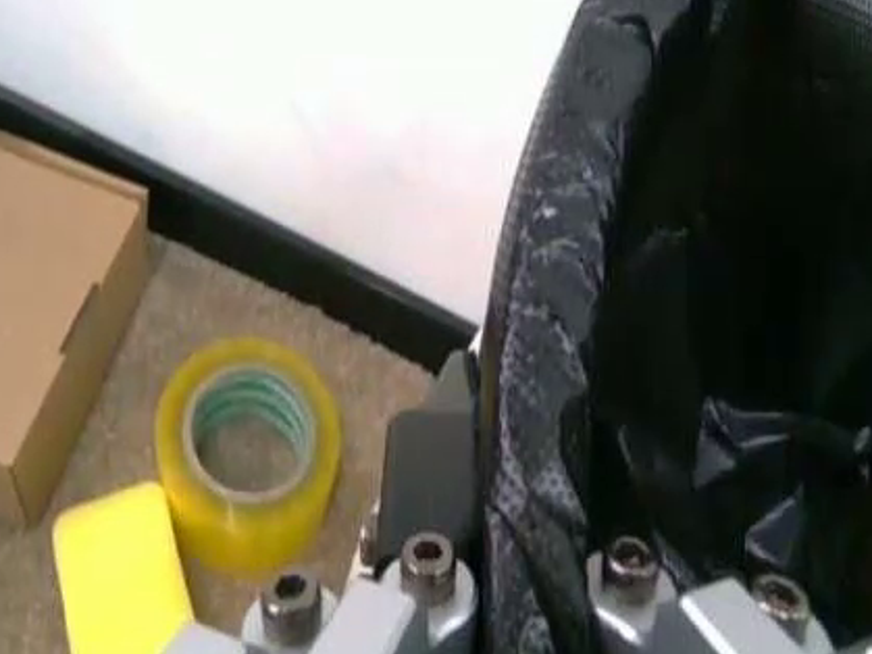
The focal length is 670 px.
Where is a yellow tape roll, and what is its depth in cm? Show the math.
Pixel: (236, 532)
Edges: (157, 458), (338, 458)
Span in the image = 338 - 157 = 181 px
Physical span ~ 11.7 cm
Distance from the camera = focal length * physical span / span in the image = 670 * 11.7 / 181 = 43.3 cm
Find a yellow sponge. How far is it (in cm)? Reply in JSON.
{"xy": [115, 557], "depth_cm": 39.9}
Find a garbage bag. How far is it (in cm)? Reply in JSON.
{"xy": [804, 369], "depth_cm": 17.7}
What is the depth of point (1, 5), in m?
0.476
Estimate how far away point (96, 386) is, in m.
0.472
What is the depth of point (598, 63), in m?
0.103
